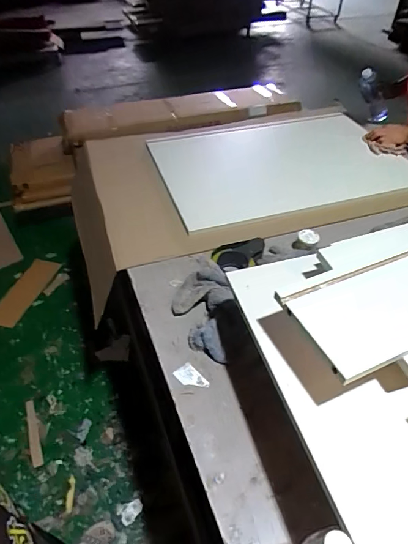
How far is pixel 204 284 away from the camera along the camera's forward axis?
0.86 m

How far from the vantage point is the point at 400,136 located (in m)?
1.24

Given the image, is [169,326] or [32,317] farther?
[32,317]

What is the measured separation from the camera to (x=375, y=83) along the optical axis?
130.3 centimetres

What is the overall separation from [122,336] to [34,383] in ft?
1.35

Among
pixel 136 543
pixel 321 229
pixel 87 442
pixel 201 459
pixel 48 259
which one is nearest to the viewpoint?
pixel 201 459

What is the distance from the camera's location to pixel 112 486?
4.228 feet

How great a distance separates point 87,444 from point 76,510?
0.21 meters

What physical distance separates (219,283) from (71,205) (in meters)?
1.63

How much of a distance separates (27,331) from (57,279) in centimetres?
36.9

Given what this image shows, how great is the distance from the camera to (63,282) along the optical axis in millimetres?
2005

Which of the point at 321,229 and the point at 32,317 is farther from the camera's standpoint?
the point at 32,317

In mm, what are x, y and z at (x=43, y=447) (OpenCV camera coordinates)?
(-603, 661, 1396)

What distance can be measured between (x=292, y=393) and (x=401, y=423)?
0.15 meters

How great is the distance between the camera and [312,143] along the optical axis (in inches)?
62.53

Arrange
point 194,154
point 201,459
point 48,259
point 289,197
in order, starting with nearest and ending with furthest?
point 201,459 → point 194,154 → point 289,197 → point 48,259

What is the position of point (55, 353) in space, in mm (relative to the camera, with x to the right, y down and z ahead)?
(-666, 365, 1662)

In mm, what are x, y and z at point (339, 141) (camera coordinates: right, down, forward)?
(568, -548, 1566)

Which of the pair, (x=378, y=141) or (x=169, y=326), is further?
(x=378, y=141)

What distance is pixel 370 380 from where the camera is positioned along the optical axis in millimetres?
552

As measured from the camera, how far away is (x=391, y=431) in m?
0.51

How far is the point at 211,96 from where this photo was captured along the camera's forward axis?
8.046ft

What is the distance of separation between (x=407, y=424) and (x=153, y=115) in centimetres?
244.3
